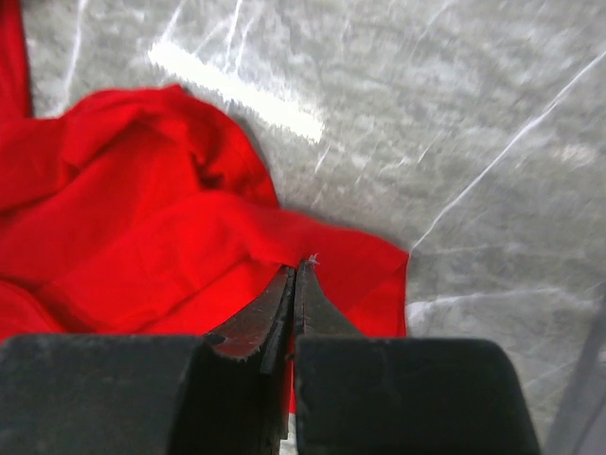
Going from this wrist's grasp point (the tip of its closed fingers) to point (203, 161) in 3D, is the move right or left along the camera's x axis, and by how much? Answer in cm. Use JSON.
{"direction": "left", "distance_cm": 5.6}

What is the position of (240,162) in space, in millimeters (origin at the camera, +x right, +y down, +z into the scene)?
(-41, -37, 218)

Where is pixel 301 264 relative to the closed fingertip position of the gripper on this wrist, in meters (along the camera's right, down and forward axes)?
(0.002, -0.003, -0.007)

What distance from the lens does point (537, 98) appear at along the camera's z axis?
0.642 feet

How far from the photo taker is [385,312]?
0.725ft

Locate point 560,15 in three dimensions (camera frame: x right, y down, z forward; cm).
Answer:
(12.7, -10.7, 18.8)

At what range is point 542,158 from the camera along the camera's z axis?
0.200m

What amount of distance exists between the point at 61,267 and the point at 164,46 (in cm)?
15.9

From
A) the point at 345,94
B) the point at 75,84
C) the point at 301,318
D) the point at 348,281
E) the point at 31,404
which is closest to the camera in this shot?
the point at 31,404

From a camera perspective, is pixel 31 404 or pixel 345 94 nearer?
pixel 31 404

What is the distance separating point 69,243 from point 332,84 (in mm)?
196

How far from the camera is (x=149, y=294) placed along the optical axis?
23.8cm

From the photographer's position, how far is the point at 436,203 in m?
0.214

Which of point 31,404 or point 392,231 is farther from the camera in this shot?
point 392,231

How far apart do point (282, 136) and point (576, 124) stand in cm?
15.9

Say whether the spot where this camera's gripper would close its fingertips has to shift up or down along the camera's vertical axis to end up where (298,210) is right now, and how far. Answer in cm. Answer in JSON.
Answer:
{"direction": "up", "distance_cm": 2.7}

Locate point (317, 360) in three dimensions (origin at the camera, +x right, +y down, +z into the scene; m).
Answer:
(0.001, 0.012, 0.033)

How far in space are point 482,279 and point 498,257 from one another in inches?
0.61

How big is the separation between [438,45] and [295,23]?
0.264 ft

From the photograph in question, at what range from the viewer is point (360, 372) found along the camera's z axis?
32mm

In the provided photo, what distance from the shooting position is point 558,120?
7.70 inches

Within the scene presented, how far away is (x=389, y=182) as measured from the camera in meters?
0.216

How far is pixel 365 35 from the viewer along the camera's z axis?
20.5cm

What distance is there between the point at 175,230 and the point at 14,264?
118mm

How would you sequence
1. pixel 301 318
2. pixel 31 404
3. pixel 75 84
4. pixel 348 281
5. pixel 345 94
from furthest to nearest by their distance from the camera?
pixel 75 84
pixel 345 94
pixel 348 281
pixel 301 318
pixel 31 404

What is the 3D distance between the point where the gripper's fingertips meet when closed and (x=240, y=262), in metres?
0.087
